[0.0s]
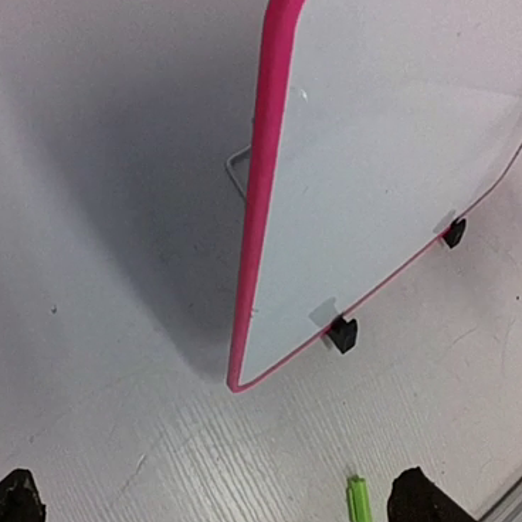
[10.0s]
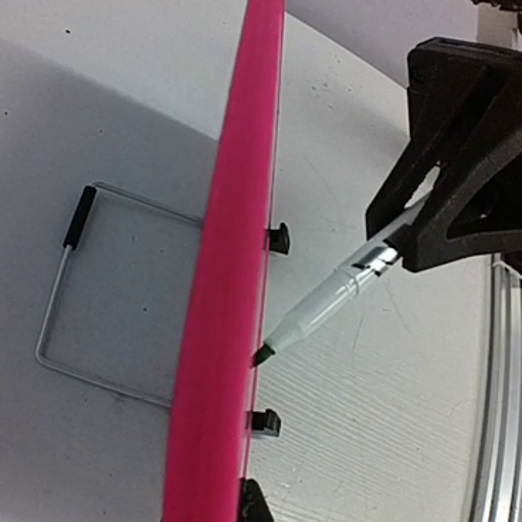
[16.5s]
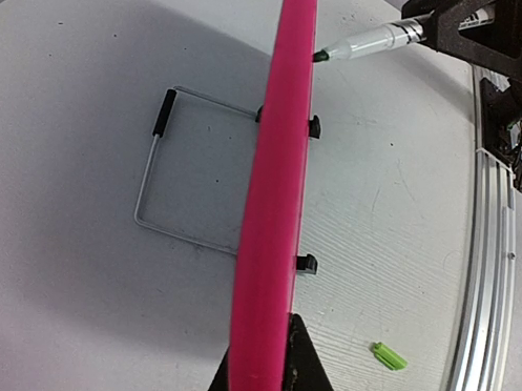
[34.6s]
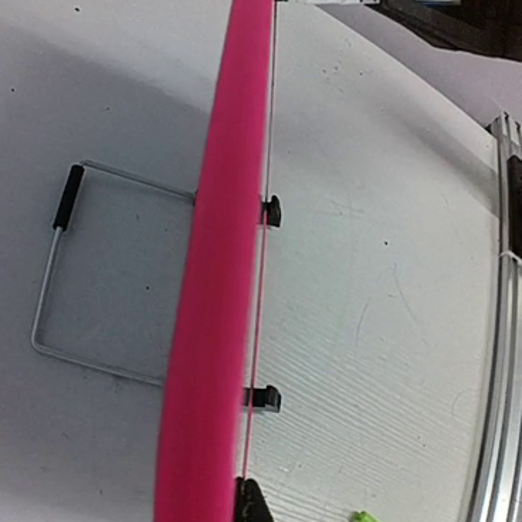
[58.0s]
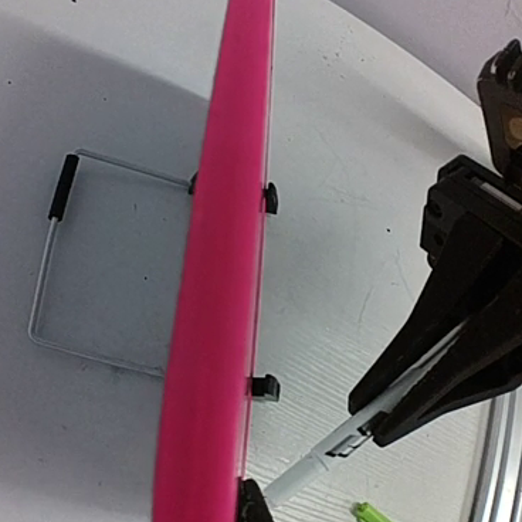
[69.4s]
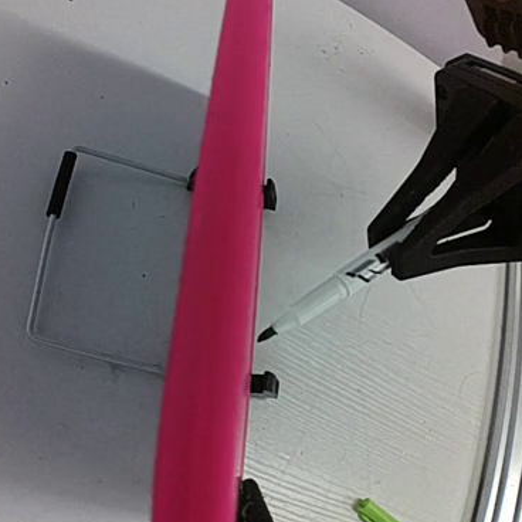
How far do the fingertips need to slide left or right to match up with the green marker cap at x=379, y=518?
right: 11.6 cm
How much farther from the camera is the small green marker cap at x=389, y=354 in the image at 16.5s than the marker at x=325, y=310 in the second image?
18.5 cm
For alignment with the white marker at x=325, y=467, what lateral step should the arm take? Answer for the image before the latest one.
right: 3.4 cm
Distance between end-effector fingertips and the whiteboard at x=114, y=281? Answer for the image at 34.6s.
25.1 cm
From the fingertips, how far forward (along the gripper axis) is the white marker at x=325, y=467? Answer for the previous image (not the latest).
3.9 cm
